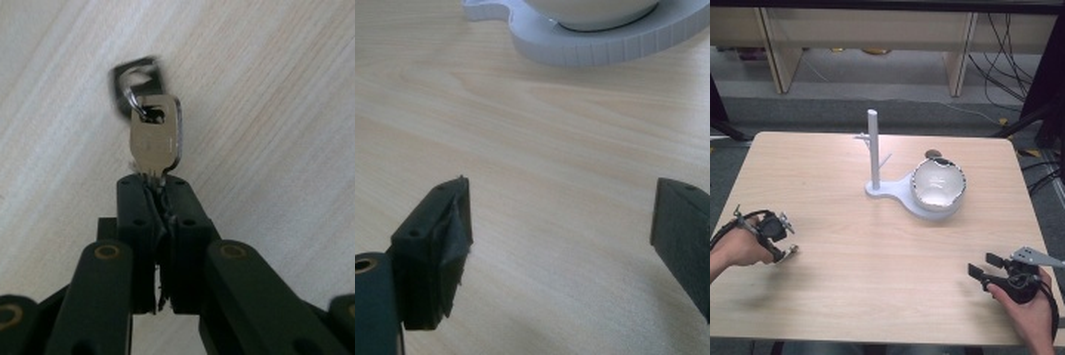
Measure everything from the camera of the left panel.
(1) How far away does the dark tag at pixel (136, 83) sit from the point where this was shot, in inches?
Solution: 4.7 in
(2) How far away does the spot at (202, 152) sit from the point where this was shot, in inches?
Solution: 4.9 in
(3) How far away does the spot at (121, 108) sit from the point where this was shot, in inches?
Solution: 4.7 in
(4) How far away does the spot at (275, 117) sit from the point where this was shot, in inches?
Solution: 5.0 in
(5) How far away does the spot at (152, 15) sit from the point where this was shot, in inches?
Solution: 4.7 in
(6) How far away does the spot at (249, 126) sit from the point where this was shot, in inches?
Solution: 5.0 in
